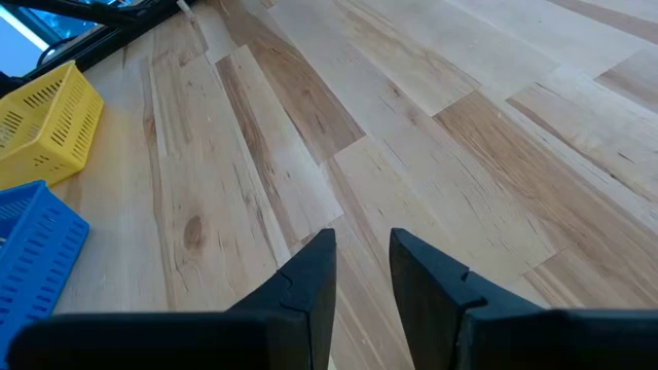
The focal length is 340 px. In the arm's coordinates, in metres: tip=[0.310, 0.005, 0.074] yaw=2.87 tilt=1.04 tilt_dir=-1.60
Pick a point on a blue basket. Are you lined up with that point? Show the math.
Blue basket: at (44, 231)
Where the gripper would land if lowered straight down: (416, 313)
Offset right in the picture ≈ -0.275 m
Offset up in the picture ≈ 0.076 m
Picture right, in the arm's axes = (cos(yaw), sin(yaw)) = (cos(2.87), sin(2.87)) = (-0.963, 0.268)
Picture up, in the arm's axes = (-sin(yaw), cos(yaw)) = (-0.268, -0.963)
Move = offset right * picture right + offset up * picture up = -0.275 * (-0.963, 0.268) + 0.076 * (-0.268, -0.963) = (0.244, -0.147) m
New position = tip + move = (0.310, 0.005) + (0.244, -0.147) = (0.554, -0.142) m
Length of the move = sqrt(0.244^2 + (-0.147)^2) = 0.285 m
Lined up (within 0.02 m)? 0.285 >= 0.02, so no
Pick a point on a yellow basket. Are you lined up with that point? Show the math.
Yellow basket: at (51, 109)
Where the gripper would land if lowered straight down: (416, 313)
Offset right in the picture ≈ -0.340 m
Offset up in the picture ≈ 0.221 m
Picture right, in the arm's axes = (cos(yaw), sin(yaw)) = (cos(2.87), sin(2.87)) = (-0.963, 0.268)
Picture up, in the arm's axes = (-sin(yaw), cos(yaw)) = (-0.268, -0.963)
Move = offset right * picture right + offset up * picture up = -0.340 * (-0.963, 0.268) + 0.221 * (-0.268, -0.963) = (0.268, -0.304) m
New position = tip + move = (0.310, 0.005) + (0.268, -0.304) = (0.578, -0.299) m
Length of the move = sqrt(0.268^2 + (-0.304)^2) = 0.405 m
Lined up (within 0.02 m)? 0.405 >= 0.02, so no
